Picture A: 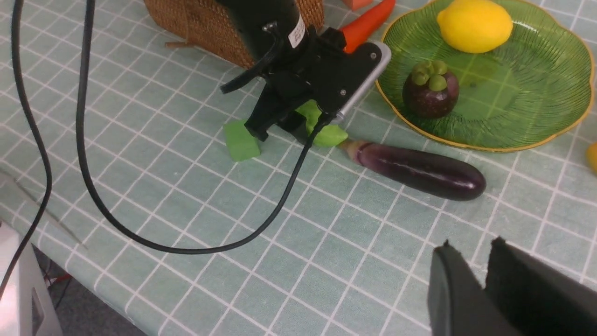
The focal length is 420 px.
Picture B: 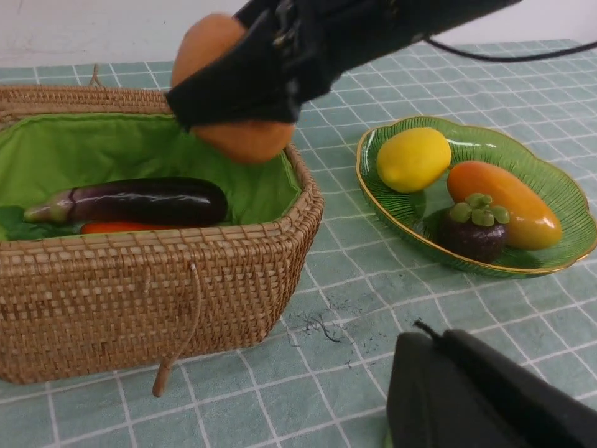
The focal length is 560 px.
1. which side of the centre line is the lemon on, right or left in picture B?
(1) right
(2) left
1
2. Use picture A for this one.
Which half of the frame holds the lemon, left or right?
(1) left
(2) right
2
